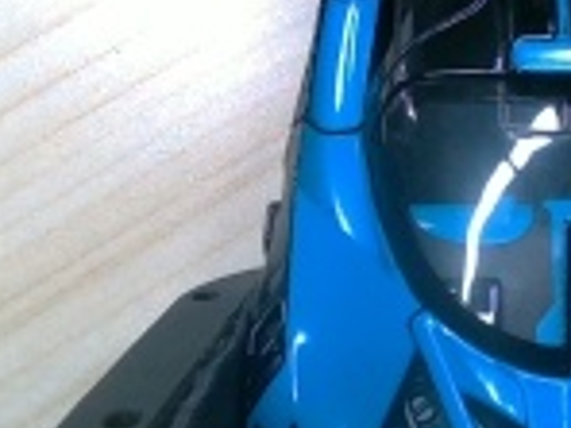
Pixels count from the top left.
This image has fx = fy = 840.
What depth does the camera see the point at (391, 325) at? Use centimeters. 8.5 cm.
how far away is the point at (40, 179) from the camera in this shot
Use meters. 0.138 m.
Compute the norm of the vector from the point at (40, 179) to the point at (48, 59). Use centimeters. 2.5 cm.
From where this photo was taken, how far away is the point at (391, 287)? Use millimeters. 89 mm.
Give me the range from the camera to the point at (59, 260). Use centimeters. 12.9 cm.
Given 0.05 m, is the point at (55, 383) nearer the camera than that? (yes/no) No.
